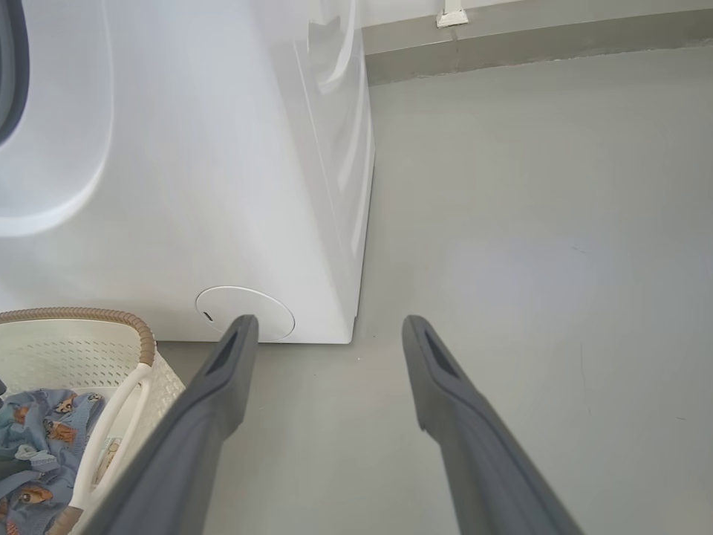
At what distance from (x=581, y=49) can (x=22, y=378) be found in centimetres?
114.9

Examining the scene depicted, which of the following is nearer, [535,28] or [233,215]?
[233,215]

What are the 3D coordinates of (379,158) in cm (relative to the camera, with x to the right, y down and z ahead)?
(4.1, -19.9, 67.9)

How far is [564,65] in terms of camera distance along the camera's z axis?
2.674ft

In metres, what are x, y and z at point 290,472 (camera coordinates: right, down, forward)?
(-0.062, 0.193, 0.340)

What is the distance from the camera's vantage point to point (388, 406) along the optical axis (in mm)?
371

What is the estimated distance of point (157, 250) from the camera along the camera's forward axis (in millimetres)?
303

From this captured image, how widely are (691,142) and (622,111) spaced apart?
0.414ft

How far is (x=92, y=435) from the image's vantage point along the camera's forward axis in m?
0.227

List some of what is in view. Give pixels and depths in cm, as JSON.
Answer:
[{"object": "floor", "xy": [549, 260], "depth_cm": 46.6}, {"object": "washing machine", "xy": [178, 163], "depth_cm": 23.1}]

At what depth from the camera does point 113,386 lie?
1.394 feet

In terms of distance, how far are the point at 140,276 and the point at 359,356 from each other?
24.2 centimetres

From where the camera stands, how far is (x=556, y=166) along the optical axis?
58.4 cm

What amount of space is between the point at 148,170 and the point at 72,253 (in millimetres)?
157

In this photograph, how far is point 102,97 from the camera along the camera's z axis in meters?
0.209

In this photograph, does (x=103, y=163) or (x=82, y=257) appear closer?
(x=103, y=163)

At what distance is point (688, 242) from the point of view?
0.453 metres

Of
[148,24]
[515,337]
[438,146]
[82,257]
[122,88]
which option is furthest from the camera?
[438,146]
